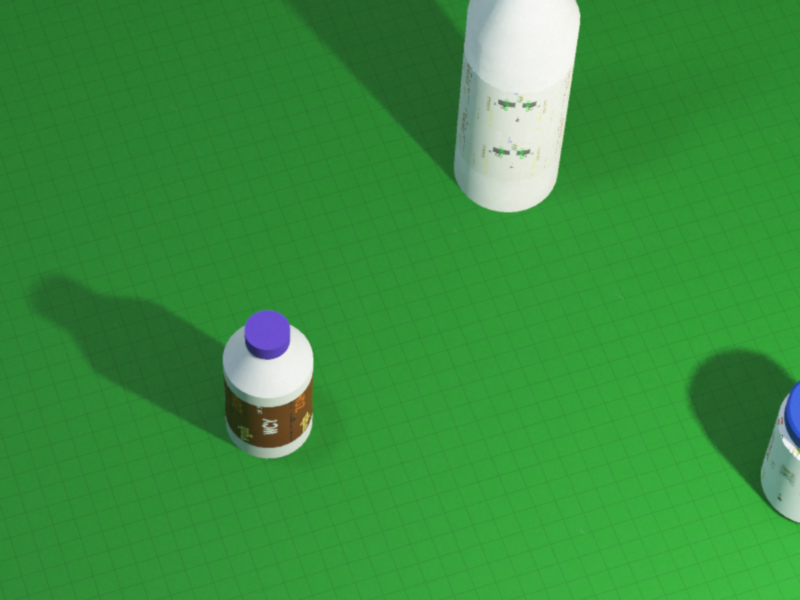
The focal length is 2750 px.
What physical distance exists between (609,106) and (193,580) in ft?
1.606

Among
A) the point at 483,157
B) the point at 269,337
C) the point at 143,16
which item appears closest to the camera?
the point at 269,337

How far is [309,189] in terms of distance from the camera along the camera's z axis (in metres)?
1.999

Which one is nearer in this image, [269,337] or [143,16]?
[269,337]

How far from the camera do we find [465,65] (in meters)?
1.889

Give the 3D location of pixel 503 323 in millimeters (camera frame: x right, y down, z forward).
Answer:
(73, 17, 1947)

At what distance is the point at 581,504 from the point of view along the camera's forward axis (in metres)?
1.875

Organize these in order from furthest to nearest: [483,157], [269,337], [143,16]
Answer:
[143,16], [483,157], [269,337]

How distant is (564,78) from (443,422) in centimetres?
25.1

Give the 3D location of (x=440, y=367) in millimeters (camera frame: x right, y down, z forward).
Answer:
(28, 47, 1927)

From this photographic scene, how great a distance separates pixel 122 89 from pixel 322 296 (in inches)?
9.12

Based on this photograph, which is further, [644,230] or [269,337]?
[644,230]

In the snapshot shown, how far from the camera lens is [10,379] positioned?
1911mm

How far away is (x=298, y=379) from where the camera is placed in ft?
5.957

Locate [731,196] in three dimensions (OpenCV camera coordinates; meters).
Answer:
(0.242, -0.076, 2.008)

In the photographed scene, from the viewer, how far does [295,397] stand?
71.86 inches

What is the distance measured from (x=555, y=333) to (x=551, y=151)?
0.424ft

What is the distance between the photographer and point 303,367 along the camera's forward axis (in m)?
1.818

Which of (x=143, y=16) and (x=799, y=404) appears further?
(x=143, y=16)

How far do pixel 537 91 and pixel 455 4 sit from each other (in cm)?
24.2

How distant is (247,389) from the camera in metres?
1.812

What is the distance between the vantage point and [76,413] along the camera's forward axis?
1899mm

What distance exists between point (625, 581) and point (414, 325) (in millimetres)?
242
